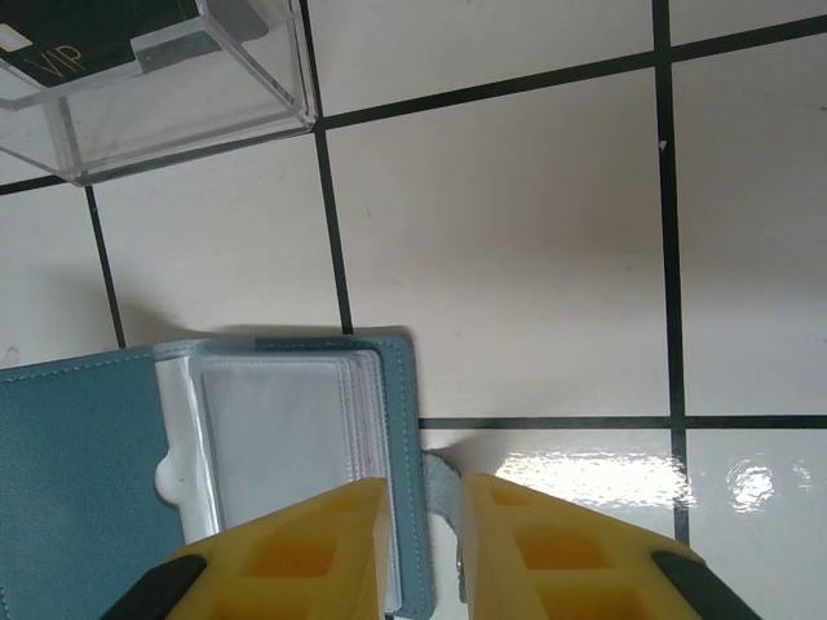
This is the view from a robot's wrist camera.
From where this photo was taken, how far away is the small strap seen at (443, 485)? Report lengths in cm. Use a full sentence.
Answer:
The range from the camera to the small strap seen at (443, 485) is 17.1 centimeters.
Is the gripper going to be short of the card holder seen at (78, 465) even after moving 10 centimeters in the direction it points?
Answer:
Nope.
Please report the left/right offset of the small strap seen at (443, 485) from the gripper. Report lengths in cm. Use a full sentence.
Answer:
Measured sideways from the fingers, the position of the small strap seen at (443, 485) is 0.8 centimeters right.
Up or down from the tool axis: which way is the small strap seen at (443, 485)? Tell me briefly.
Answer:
Move down.
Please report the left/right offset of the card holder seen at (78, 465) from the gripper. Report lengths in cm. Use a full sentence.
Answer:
To line the gripper up with the card holder seen at (78, 465), it needs to move 11.3 centimeters left.
